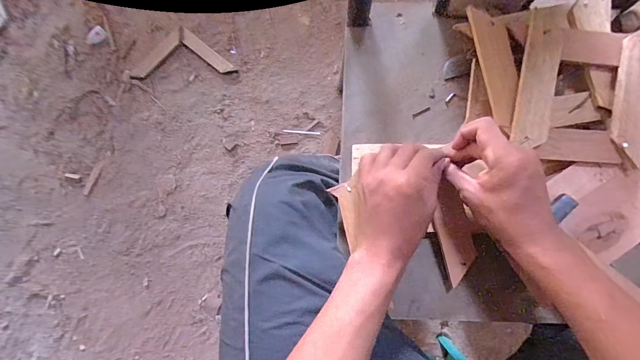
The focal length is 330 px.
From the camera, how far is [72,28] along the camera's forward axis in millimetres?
882

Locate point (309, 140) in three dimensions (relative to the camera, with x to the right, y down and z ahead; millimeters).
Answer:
(-27, -106, 876)

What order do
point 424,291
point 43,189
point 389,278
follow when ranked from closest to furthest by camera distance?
point 389,278, point 424,291, point 43,189

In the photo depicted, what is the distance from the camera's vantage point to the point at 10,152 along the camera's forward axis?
2.775ft

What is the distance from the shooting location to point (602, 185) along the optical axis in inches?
14.95

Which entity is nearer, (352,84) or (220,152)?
(352,84)

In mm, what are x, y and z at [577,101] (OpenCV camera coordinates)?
(305, -93, 391)

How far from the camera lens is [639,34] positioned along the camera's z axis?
0.363 meters

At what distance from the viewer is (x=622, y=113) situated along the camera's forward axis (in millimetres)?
368

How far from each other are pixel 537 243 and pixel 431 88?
23.8 cm

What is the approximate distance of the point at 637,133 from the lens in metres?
0.365

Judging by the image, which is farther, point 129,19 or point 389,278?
point 129,19

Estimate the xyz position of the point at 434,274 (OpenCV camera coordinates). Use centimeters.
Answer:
(14.8, 12.2, 42.6)

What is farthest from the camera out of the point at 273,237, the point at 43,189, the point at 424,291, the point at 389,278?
the point at 43,189

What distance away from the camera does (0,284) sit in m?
0.925

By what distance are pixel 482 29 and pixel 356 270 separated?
0.316 metres

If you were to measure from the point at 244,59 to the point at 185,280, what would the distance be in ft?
1.994

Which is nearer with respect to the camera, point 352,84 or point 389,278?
point 389,278

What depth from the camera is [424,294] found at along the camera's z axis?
423 millimetres

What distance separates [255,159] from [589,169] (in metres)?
0.692

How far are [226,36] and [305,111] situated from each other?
0.292m

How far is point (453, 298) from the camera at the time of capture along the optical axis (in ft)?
1.377

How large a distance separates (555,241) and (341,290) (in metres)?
0.203
